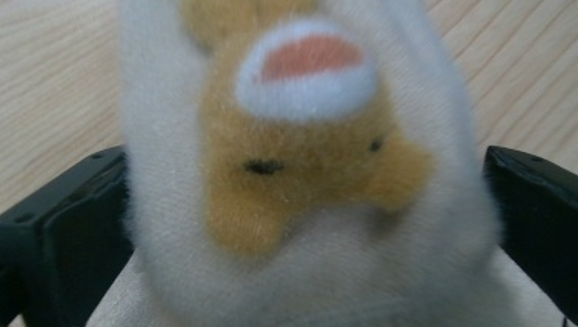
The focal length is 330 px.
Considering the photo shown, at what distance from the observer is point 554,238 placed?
2.58 inches

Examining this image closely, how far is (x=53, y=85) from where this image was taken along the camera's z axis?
0.11m

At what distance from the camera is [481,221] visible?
0.284 ft

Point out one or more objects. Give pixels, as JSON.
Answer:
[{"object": "plush toy", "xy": [302, 157]}]

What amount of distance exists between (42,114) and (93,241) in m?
0.07

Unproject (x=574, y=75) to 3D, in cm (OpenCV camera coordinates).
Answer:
(9.7, -3.0, 11.3)

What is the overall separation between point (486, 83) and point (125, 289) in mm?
129

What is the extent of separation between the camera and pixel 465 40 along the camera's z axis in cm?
11.6

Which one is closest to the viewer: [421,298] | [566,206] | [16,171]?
[566,206]

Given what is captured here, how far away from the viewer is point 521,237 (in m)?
0.07

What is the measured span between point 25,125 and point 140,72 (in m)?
0.05

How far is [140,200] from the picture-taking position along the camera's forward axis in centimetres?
8.2

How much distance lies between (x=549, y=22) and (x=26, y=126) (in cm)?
18.5

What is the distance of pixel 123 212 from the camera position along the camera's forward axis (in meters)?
0.07

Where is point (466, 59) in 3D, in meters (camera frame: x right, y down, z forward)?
(0.061, -0.036, 0.115)

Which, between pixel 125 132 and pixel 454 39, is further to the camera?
pixel 454 39

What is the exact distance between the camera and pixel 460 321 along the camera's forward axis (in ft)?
0.28

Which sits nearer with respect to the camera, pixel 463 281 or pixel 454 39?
pixel 463 281
